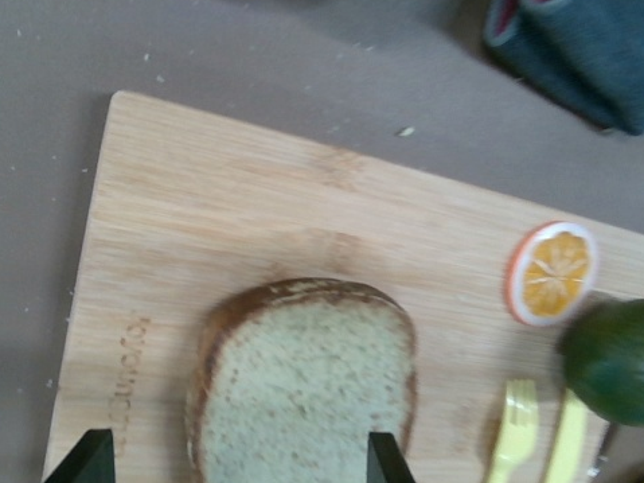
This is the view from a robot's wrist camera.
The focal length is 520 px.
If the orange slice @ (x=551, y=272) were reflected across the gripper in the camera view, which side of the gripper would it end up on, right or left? left
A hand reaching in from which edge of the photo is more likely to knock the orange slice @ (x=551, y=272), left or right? right
